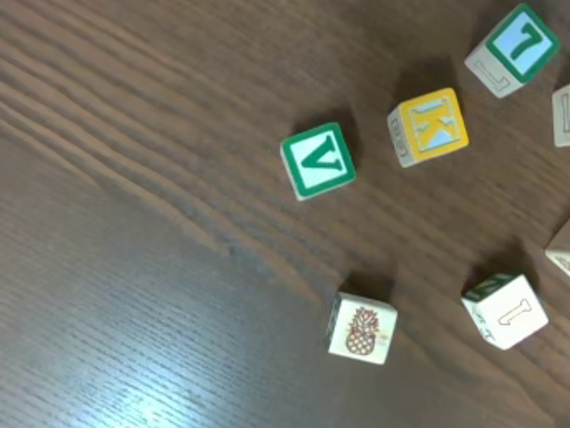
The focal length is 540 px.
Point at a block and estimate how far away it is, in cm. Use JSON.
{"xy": [514, 52], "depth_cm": 27.1}
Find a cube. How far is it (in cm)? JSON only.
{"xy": [504, 307], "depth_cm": 28.4}
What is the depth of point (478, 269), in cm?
31.2
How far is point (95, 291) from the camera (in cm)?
29.6
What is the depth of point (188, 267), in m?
0.299
